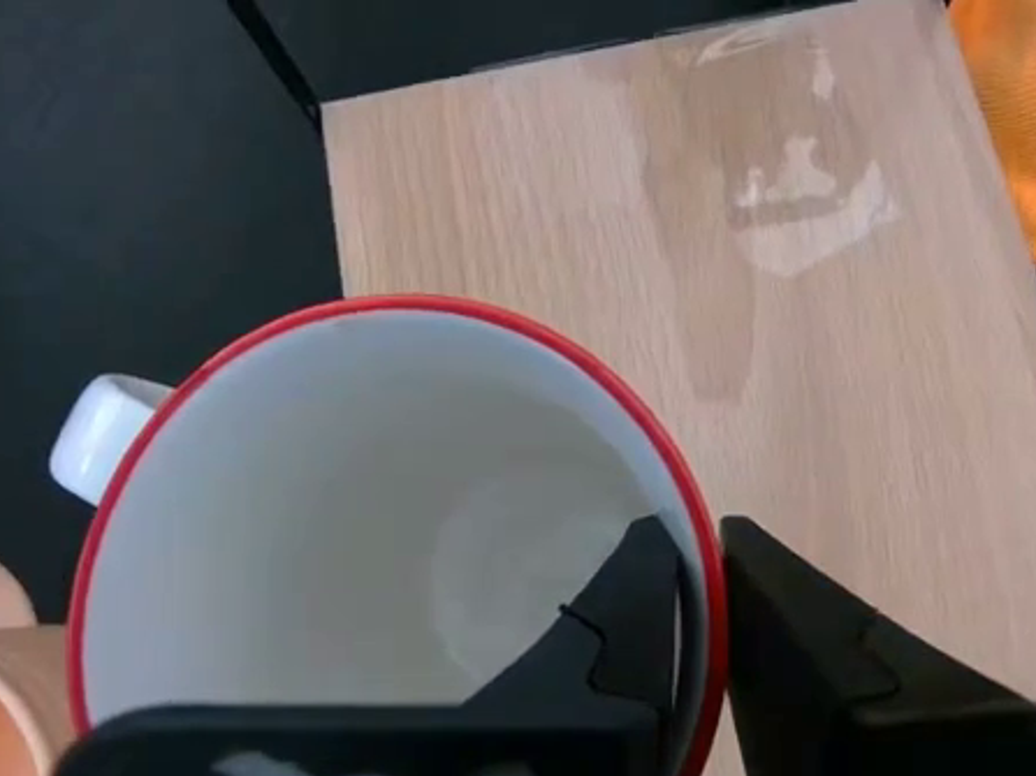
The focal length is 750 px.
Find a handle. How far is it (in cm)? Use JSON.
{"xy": [119, 401], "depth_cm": 12.3}
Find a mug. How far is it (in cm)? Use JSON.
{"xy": [381, 485], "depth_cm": 12.6}
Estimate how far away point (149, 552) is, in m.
0.104
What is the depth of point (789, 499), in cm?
20.1
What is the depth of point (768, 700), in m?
0.077
